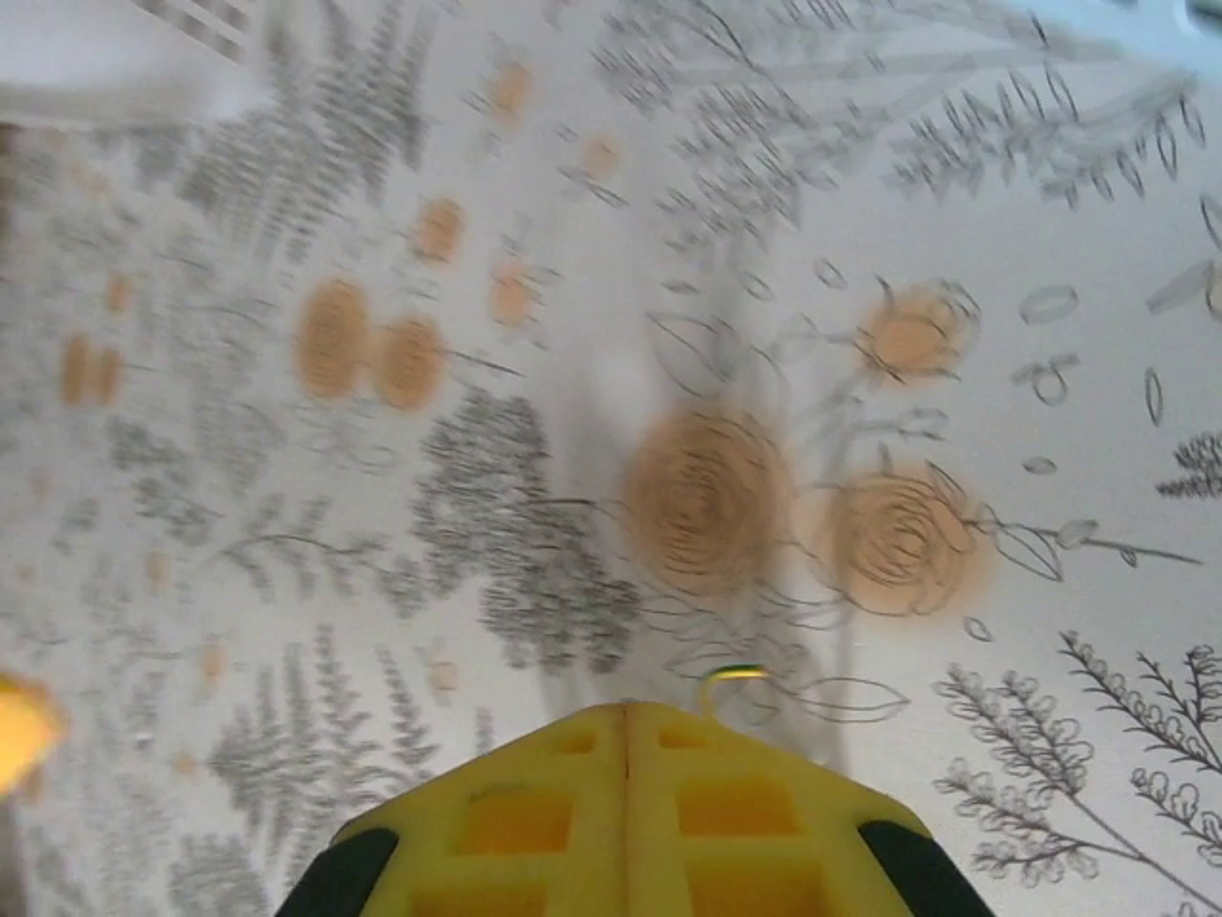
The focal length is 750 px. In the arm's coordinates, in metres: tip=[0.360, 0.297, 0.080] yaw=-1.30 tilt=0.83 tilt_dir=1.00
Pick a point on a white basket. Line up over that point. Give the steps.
White basket: pixel (83, 62)
Where the gripper would land: (814, 677)
Offset right in the picture ≈ -0.187 m
Offset up in the picture ≈ 0.171 m
Picture right, in the arm's axes = (cos(yaw), sin(yaw)) = (cos(-1.30), sin(-1.30)) = (0.267, -0.964)
Picture up, in the arm's axes = (-sin(yaw), cos(yaw)) = (0.964, 0.267)
Move = offset right × picture right + offset up × picture up = -0.187 × (0.267, -0.964) + 0.171 × (0.964, 0.267) = (0.115, 0.226) m
New position = tip + move = (0.360, 0.297) + (0.115, 0.226) = (0.475, 0.523) m
Length of the move = √(0.115² + 0.226²) = 0.254 m
Lined up to begin with (within 0.02 m)? 0.254 ≥ 0.02, so no
